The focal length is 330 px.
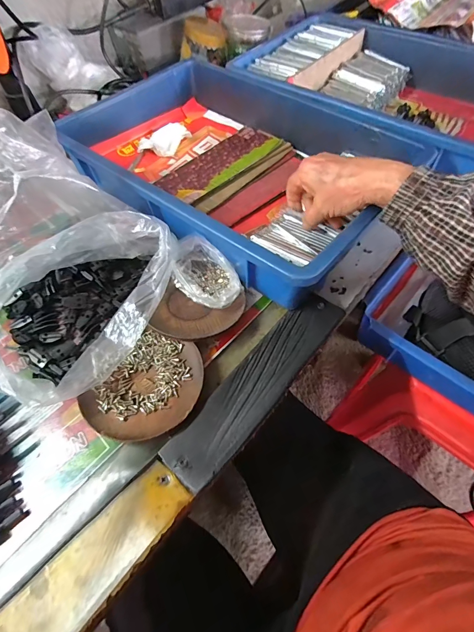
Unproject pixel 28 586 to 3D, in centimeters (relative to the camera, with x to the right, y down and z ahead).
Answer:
(-15.4, 20.0, 24.3)

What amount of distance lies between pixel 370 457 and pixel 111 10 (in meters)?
0.817

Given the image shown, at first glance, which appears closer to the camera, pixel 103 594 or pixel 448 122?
pixel 103 594

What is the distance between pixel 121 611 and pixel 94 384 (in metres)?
0.252

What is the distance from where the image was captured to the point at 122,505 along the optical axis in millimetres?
267

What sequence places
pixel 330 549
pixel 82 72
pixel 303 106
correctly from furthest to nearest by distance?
pixel 82 72 → pixel 303 106 → pixel 330 549

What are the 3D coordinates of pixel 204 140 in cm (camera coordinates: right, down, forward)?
(-5.4, -28.9, 53.8)

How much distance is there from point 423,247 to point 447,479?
850 mm

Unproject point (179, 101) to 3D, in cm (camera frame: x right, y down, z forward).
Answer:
(-10.0, -37.1, 56.9)

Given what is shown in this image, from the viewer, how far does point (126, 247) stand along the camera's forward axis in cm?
36.3

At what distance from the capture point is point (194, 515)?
80.4cm

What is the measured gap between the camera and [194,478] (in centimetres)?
27.1

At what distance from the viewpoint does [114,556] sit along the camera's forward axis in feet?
0.816

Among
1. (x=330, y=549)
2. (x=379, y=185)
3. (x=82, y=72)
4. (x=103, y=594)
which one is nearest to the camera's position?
(x=103, y=594)

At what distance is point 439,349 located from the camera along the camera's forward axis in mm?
434

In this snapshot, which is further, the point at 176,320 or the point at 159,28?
the point at 159,28

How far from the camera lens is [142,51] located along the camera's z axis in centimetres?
57.1

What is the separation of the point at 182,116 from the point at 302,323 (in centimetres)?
45.5

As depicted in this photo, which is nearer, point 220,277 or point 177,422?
point 177,422

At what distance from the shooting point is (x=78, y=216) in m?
0.457

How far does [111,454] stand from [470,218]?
0.353 meters

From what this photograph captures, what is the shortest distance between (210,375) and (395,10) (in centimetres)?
75.2

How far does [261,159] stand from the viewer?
0.483m
